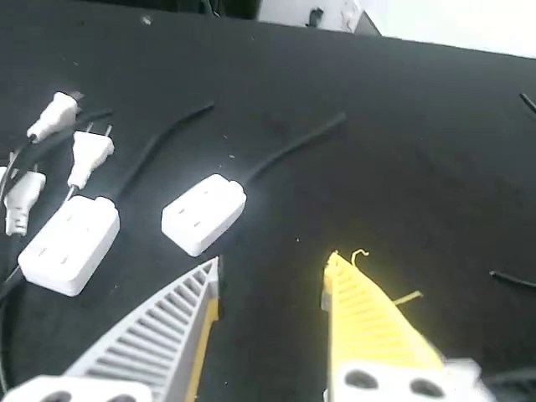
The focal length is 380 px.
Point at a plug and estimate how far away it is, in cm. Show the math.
Location: (205, 211)
Edge pixels: (172, 240), (236, 182)
Apparent span = √((236 - 172)² + (240 - 182)²) = 86 px
Actual span ≈ 5.4 cm
Depth = focal length × actual span / apparent span = 380 × 5.4 / 86 = 23.9 cm
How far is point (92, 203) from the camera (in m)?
0.212
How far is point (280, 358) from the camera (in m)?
0.202
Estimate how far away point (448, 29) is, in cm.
87.5
